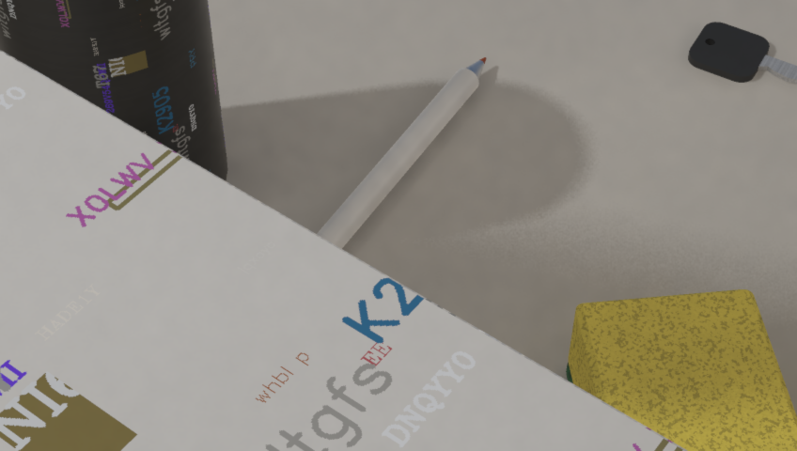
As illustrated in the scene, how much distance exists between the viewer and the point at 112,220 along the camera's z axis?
9.40 inches

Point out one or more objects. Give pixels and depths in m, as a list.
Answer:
- pen [401,156]: 0.529 m

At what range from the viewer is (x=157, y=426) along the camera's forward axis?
0.212 meters

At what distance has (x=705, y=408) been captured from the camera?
42.4 centimetres

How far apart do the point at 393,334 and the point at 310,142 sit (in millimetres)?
329

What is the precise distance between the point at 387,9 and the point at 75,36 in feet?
0.632

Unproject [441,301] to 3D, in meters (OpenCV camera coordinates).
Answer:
(0.015, 0.026, 0.496)

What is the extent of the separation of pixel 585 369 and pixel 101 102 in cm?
17.3

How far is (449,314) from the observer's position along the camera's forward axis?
22.6 cm

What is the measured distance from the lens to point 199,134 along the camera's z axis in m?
0.488

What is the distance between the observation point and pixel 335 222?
0.507 meters

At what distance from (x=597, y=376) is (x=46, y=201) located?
0.230m

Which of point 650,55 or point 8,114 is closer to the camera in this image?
point 8,114

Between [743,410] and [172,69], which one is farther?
[172,69]

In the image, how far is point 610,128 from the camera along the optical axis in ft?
1.815

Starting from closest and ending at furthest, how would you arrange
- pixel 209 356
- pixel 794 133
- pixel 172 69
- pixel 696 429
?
pixel 209 356, pixel 696 429, pixel 172 69, pixel 794 133

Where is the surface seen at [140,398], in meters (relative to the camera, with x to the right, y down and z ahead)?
(-0.038, 0.026, 0.215)

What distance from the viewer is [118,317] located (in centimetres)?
22.5
